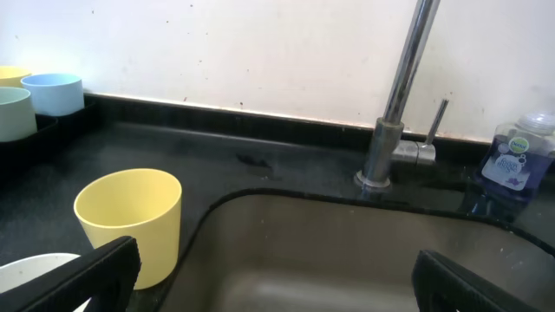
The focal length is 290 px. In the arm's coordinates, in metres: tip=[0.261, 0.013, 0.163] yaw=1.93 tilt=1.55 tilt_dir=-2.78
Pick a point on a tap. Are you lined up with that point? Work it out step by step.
Tap: at (399, 95)
Where the gripper would land, going straight down: below the image
Error right in the image ≈ 0.153 m
Error up in the image ≈ 0.292 m
Image right, in the arm's axes = (cos(yaw), sin(yaw)) = (cos(1.93), sin(1.93)) = (-0.352, 0.936)
Image up, in the arm's axes = (-sin(yaw), cos(yaw)) = (-0.936, -0.352)
Move = error right × image right + error up × image up = 0.153 × (-0.352, 0.936) + 0.292 × (-0.936, -0.352) = (-0.327, 0.040) m
New position = tip + move = (0.261, 0.013) + (-0.327, 0.040) = (-0.066, 0.053) m
Distance to move = √((-0.327)² + 0.040²) = 0.329 m
Lined up (within 0.02 m)? 0.329 ≥ 0.02, so no
